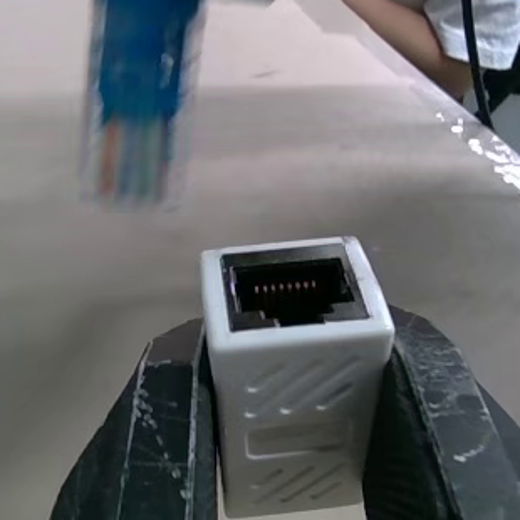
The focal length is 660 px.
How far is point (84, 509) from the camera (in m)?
0.063
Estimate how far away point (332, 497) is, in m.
0.091
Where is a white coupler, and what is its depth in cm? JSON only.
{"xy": [292, 371], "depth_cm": 7.7}
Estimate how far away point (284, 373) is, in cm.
7.7
